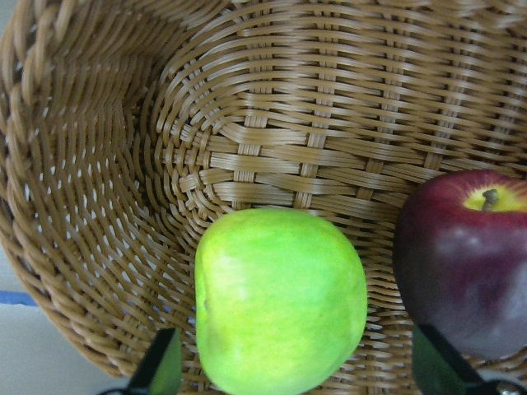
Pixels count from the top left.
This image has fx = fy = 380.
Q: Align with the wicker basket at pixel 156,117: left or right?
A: left
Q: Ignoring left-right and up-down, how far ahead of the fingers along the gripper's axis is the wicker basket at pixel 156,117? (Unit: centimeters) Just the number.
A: 4.1
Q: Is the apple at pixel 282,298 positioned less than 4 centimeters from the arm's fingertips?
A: Yes
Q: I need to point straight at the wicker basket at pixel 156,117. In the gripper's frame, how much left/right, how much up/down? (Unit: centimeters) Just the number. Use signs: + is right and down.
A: -6.7, -9.5
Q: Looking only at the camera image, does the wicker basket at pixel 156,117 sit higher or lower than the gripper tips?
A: Higher
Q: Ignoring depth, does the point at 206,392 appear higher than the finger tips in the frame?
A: No
